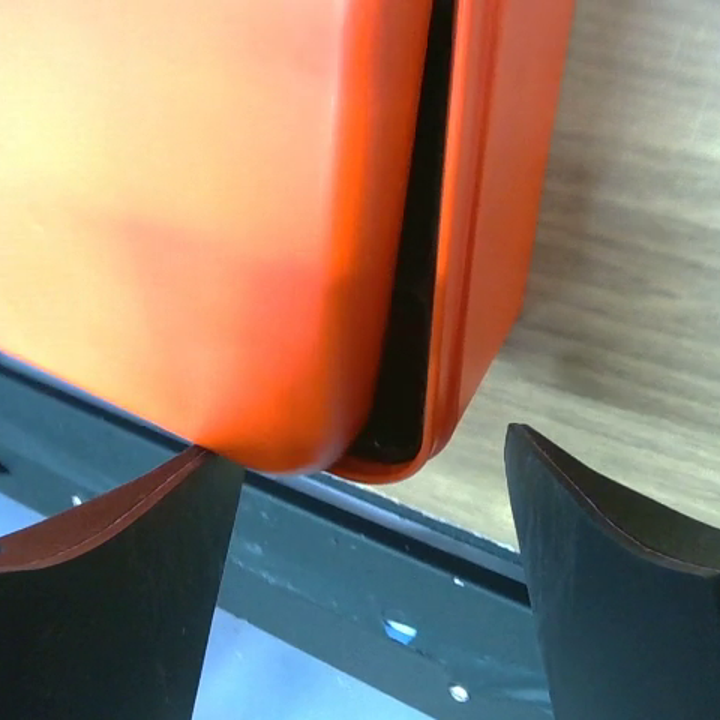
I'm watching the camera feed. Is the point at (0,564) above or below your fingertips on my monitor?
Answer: below
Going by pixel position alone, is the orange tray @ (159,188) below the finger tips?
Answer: no
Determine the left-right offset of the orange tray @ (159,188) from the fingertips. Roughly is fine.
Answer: 3 cm to the left
